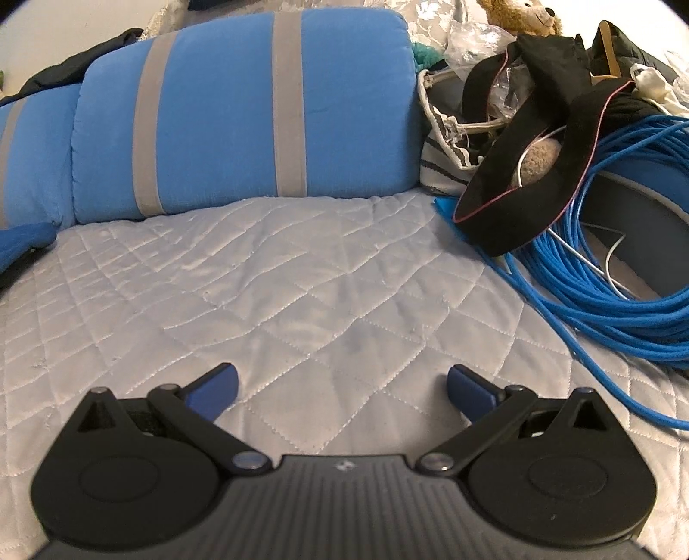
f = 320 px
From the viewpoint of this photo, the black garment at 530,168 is 28 centimeters away.
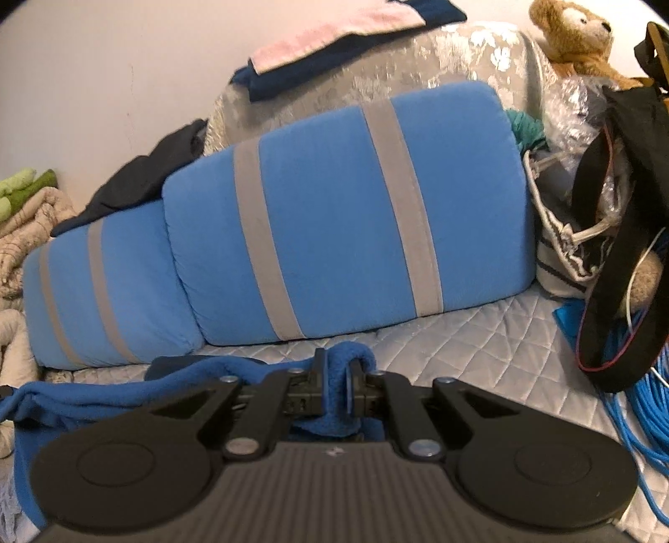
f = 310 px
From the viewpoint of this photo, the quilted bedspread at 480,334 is 39 centimeters away.
